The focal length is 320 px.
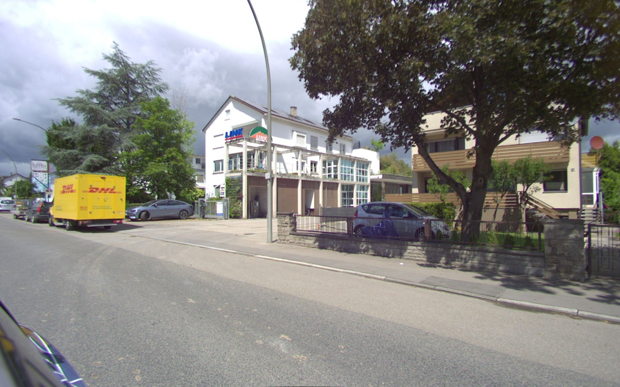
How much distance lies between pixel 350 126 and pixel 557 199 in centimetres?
1433

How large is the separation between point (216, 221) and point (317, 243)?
15.8m

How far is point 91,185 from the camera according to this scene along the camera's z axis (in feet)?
52.6

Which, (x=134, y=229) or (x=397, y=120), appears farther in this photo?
(x=134, y=229)

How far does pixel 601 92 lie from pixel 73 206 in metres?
20.0

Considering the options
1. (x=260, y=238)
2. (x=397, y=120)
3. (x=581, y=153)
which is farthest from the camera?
(x=581, y=153)

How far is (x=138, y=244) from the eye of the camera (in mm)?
11831

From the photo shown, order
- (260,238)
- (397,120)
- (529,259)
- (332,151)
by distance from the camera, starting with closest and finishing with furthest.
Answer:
(529,259), (397,120), (260,238), (332,151)

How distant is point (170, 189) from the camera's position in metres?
26.3

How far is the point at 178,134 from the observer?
3143cm

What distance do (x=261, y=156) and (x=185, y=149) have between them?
758cm

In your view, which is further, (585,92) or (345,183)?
(345,183)

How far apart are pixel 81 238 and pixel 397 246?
13.2m

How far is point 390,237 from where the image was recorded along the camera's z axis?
8789mm

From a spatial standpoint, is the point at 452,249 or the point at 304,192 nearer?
the point at 452,249

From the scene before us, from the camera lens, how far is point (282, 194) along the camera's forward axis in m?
29.5

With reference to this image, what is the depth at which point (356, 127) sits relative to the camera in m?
11.3

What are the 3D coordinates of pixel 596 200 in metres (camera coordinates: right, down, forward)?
(19.13, 0.48, 21.12)

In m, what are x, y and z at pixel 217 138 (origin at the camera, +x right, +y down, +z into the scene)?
(-9.85, -5.87, 36.31)

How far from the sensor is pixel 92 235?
1529cm

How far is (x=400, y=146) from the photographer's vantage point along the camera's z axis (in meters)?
8.41

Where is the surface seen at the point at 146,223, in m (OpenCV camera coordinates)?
(-11.47, 2.14, 23.23)

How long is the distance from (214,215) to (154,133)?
824 cm
